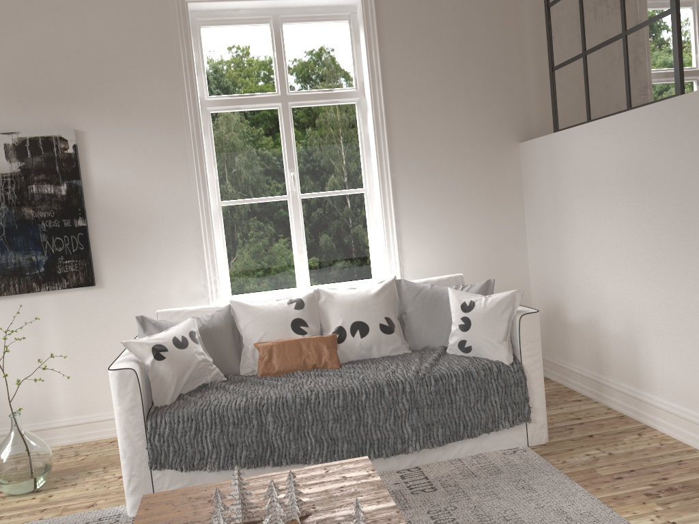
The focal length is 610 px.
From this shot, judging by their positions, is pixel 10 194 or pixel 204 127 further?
pixel 204 127

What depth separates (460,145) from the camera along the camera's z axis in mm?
3919

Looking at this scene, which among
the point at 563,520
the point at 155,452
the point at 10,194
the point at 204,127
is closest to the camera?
the point at 563,520

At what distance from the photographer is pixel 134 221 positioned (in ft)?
11.7

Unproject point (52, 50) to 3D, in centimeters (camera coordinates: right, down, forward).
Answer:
(-168, -120, 343)

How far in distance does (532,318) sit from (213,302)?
1.89 metres

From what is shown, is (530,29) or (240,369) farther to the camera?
(530,29)

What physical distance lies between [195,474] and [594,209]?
240 cm

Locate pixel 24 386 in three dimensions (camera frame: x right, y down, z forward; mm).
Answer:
(-1883, 721, 3504)

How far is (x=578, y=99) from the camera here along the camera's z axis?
11.4 ft

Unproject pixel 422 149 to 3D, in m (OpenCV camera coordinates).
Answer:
(0.47, -0.72, 3.87)

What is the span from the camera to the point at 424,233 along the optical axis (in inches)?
154

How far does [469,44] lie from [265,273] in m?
1.98

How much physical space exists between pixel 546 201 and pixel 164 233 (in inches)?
91.7

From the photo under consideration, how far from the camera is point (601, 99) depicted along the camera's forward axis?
10.8 ft

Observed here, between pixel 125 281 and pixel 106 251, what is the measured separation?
0.20m

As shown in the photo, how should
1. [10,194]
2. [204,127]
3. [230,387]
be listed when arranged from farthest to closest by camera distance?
[204,127]
[10,194]
[230,387]

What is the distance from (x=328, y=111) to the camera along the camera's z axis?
3.96 metres

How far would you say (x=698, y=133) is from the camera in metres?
2.48

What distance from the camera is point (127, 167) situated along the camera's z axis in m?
3.54

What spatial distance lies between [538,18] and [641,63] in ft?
4.01

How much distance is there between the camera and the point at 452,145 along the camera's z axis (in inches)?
154

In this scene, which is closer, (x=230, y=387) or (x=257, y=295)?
(x=230, y=387)
